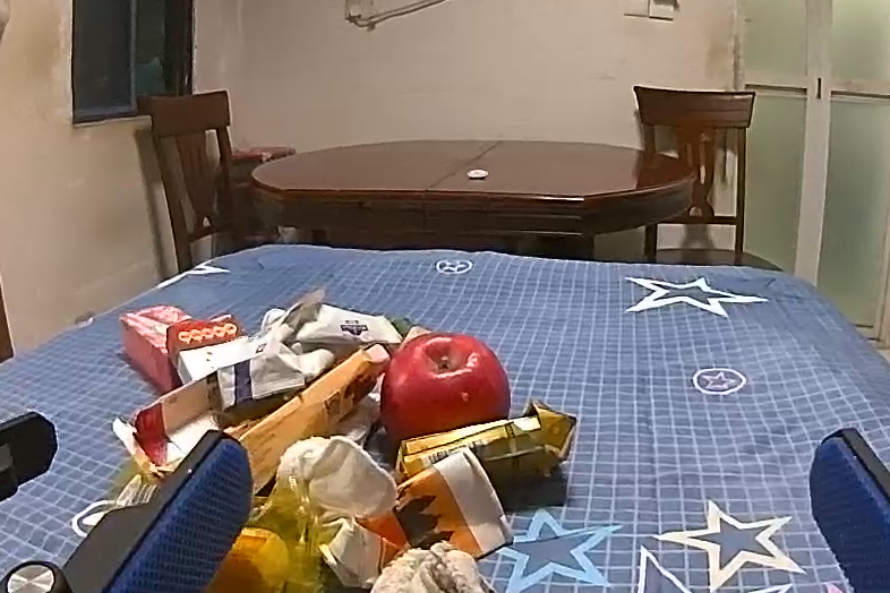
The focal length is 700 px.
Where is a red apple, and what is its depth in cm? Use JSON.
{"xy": [445, 381], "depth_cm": 36.3}
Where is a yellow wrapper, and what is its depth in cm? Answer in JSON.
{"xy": [527, 447], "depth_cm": 32.5}
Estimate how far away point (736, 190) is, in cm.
230.3
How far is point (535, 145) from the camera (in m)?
2.16
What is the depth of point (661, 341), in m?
0.56
